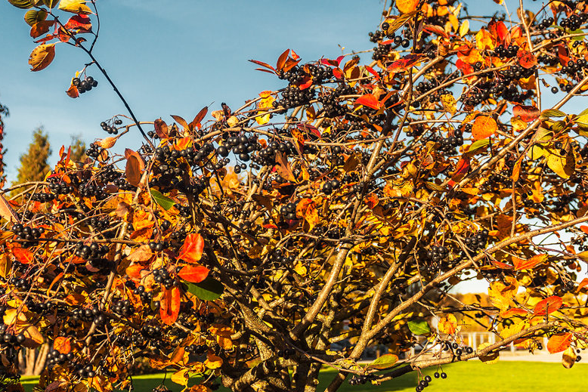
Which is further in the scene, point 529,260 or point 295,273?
point 295,273

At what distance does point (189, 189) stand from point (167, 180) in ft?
0.31

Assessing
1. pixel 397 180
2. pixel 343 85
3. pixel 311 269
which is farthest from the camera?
pixel 311 269

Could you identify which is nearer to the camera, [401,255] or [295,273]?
[401,255]

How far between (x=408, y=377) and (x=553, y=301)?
2834 cm

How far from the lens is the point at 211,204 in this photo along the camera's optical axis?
3.44 meters

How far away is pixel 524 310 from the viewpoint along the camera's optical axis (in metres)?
3.16

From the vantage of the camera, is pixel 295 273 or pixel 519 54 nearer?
pixel 519 54

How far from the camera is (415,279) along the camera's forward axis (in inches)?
146

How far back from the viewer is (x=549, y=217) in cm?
424

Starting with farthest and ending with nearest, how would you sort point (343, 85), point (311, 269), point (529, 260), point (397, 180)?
point (311, 269)
point (397, 180)
point (343, 85)
point (529, 260)

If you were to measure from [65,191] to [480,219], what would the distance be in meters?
2.57

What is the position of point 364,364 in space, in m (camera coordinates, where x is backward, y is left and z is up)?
(-3.33, -0.43, -1.02)

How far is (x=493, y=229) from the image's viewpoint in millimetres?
3780

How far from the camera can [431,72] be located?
3.83 m

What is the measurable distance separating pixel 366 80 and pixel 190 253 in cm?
188

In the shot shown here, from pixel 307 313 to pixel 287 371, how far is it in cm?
194

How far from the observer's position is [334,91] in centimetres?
329

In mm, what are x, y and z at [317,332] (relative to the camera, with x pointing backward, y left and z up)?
(-4950, -208, -1237)

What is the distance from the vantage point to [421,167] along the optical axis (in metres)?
3.56

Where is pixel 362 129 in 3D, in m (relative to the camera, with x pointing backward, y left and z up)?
(-3.95, -0.49, 0.48)

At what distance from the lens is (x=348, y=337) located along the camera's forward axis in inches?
223

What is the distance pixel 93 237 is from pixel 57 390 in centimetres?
141
